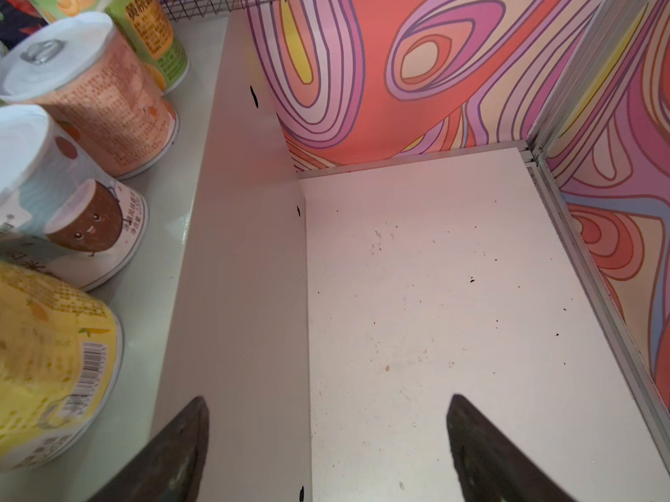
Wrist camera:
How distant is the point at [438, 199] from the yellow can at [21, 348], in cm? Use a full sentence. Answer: The vector from the yellow can at [21, 348] to the point at [438, 199] has a length of 58.2 centimetres.
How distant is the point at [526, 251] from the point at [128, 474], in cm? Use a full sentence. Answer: The vector from the point at [128, 474] to the point at [526, 251] has a length of 57.8 centimetres.
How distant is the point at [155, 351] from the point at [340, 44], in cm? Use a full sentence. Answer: The vector from the point at [340, 44] to the point at [155, 351] has a length of 49.0 centimetres.
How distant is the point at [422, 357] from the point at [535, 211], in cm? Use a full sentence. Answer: The vector from the point at [535, 211] to the point at [422, 357] has a length of 33.0 centimetres.
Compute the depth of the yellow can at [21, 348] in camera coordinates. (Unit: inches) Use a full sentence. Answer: From the viewpoint of this photo, the yellow can at [21, 348] is 3.9 inches away.
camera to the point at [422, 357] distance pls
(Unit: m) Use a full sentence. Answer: The distance from the camera to the point at [422, 357] is 0.447 metres.
